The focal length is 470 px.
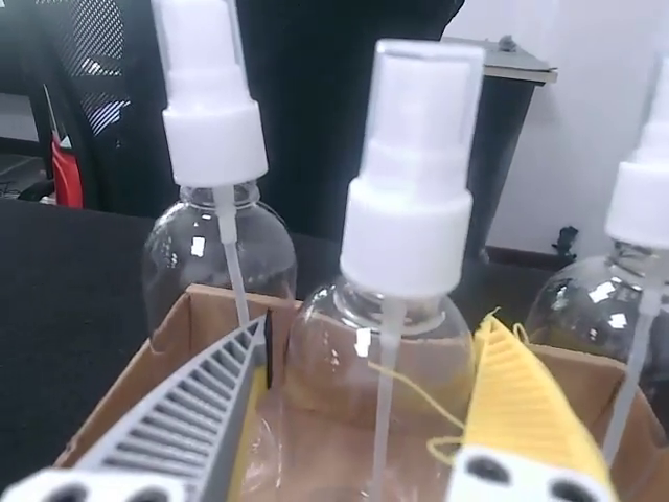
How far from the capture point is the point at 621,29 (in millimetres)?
1277

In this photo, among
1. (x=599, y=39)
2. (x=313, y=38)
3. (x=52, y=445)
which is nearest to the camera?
(x=52, y=445)

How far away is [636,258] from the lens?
0.347 ft

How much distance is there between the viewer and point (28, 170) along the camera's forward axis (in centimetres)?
174.8

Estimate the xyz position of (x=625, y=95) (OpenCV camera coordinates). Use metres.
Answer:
(0.851, -0.412, 1.336)

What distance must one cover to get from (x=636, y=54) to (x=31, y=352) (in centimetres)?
155.3

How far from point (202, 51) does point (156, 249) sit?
5.2 centimetres

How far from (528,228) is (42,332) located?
1612 millimetres

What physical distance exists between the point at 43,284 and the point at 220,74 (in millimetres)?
203

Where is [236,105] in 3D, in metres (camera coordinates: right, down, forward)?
(-0.020, -0.032, 0.112)

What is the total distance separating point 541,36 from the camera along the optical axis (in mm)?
1369

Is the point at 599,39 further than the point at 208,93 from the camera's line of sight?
Yes

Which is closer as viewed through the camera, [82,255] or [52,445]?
[52,445]

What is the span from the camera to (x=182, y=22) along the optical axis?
102 mm

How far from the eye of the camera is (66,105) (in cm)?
59.3

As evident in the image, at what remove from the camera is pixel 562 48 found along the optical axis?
53.62 inches

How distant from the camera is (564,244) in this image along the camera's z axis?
157.1cm

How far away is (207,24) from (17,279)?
21.8 cm

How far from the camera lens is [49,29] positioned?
1.828 feet

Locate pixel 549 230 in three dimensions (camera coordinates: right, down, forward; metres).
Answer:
(0.753, -0.040, 1.583)

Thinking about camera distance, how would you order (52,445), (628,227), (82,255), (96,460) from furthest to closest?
(82,255), (52,445), (628,227), (96,460)

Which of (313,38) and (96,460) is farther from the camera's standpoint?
(313,38)

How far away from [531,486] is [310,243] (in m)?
0.267
